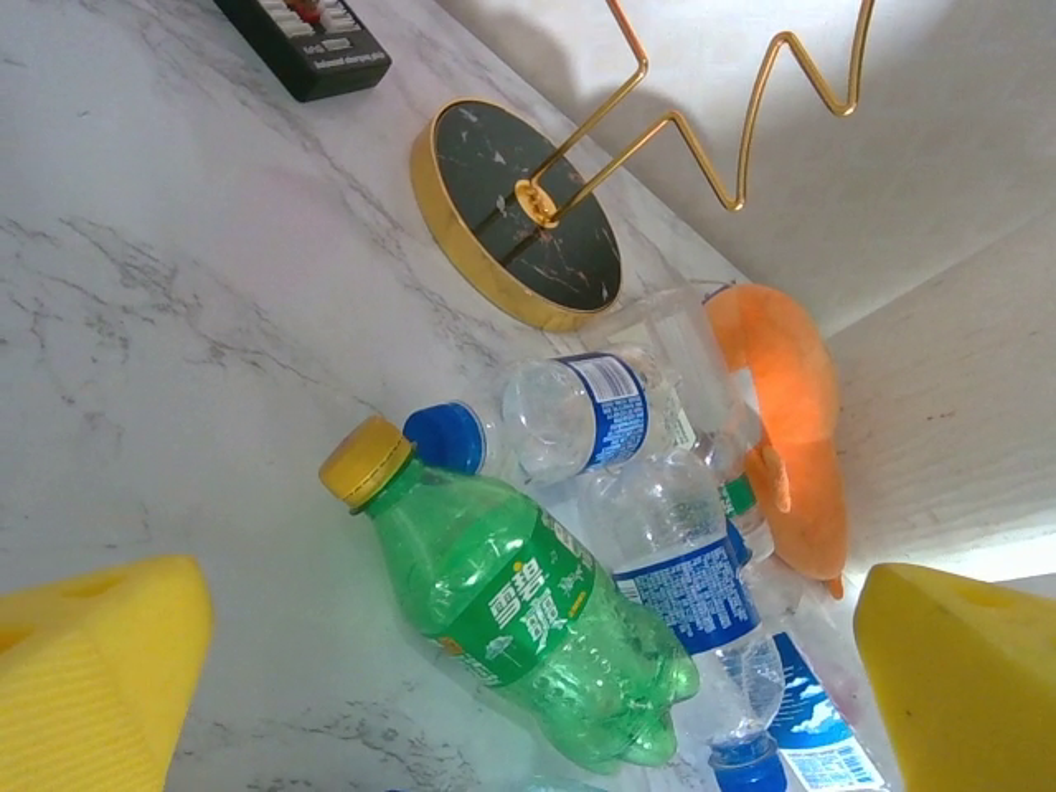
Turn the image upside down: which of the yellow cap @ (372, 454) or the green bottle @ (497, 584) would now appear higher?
the green bottle

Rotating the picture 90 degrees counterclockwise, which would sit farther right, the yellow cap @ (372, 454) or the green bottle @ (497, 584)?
the green bottle

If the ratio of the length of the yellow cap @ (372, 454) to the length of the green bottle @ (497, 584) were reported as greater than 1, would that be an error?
yes

